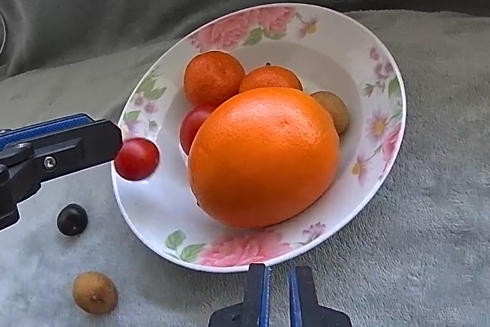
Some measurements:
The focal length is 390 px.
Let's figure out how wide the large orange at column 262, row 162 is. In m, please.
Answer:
0.072 m.
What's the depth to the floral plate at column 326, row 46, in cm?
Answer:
23.5 cm.
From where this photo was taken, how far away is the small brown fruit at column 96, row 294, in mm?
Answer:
206 mm.
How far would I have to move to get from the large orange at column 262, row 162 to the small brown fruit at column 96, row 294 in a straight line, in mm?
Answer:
130 mm.
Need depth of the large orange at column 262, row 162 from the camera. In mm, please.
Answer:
165 mm.
